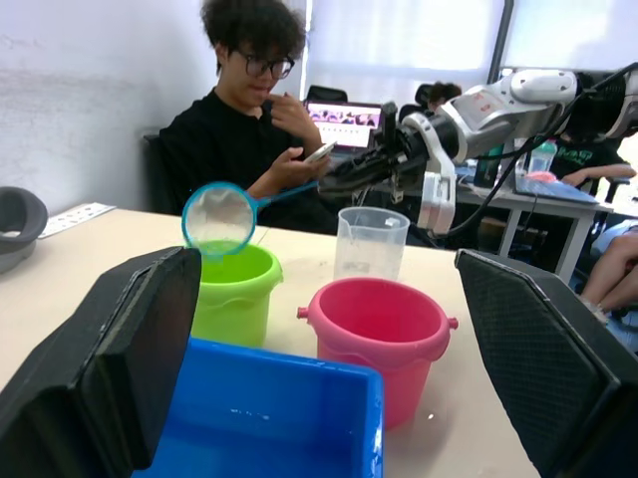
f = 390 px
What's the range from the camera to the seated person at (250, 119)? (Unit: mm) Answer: 944 mm
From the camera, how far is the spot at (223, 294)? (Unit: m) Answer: 0.307 m
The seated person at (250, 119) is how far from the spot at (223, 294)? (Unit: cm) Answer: 72.3 cm
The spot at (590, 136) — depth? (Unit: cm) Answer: 36.9 cm
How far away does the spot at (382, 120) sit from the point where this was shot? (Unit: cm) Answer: 38.1 cm
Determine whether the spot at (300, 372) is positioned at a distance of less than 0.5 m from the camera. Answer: yes
